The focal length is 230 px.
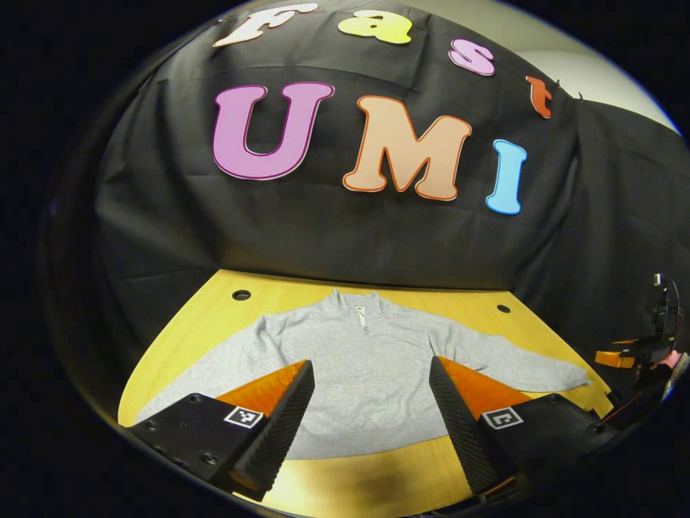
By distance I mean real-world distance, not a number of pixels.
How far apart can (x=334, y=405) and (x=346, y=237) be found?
474mm

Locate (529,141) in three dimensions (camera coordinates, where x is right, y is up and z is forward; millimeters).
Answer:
(600, 467, 489)

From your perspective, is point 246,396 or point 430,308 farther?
point 430,308

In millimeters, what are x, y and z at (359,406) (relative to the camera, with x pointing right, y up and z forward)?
(15, -276, 309)

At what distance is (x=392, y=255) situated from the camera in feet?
2.189

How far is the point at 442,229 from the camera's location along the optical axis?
0.631 m

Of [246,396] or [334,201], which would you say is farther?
[334,201]

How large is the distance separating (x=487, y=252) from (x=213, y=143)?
3.007ft

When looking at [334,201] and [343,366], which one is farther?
[334,201]

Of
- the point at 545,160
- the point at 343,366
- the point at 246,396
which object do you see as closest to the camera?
the point at 246,396

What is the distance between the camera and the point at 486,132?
487 mm

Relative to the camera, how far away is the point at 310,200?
1.894ft

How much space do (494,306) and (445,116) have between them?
699mm

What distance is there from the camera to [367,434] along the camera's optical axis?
252 mm

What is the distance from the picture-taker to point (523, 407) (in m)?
0.053

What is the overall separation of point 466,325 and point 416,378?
27.1cm

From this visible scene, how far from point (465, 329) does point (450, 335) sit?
0.201 feet

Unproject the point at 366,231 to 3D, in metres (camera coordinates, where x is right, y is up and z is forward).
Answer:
(0.057, 0.087, 0.628)

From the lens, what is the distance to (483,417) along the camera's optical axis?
0.189 ft

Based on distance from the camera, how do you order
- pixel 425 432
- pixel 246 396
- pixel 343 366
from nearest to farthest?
pixel 246 396 → pixel 425 432 → pixel 343 366

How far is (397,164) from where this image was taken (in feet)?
1.756

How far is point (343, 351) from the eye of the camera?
439mm

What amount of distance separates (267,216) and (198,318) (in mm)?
348
